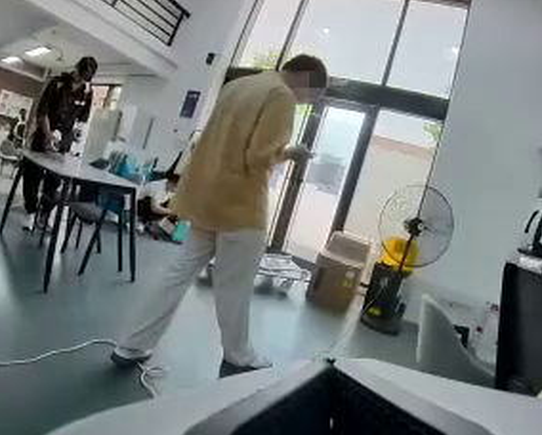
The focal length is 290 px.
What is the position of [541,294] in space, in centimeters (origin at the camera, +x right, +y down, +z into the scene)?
(55.6, 16.6, 43.1)

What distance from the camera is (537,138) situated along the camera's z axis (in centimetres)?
246.1

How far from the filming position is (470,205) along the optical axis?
9.231 ft

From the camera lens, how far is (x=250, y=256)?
1301 mm

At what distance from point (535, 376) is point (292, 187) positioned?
3.75m

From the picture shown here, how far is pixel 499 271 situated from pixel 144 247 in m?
4.02

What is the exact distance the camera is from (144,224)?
3.78m

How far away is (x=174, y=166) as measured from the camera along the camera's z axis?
4.33 metres

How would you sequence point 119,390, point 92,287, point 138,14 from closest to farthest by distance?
point 119,390
point 92,287
point 138,14

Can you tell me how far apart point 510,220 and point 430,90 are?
202.5 centimetres

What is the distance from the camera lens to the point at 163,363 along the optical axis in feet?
4.58

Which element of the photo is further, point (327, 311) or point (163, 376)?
point (327, 311)

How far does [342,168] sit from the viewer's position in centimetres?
379.9

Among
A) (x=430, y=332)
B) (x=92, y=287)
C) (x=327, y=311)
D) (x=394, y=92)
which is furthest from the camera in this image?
(x=394, y=92)

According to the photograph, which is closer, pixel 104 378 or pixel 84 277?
pixel 104 378

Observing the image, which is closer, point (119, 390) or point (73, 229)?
point (119, 390)

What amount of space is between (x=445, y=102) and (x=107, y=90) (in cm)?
676.7

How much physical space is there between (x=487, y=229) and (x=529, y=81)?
2030 millimetres

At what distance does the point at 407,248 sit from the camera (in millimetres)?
2602

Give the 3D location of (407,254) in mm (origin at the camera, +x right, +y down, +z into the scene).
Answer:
(1350, 378, 2649)

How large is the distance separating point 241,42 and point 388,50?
8.250ft

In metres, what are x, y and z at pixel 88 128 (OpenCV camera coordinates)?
(-3.545, -1.674, 5.185)

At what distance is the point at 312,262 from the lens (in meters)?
3.93
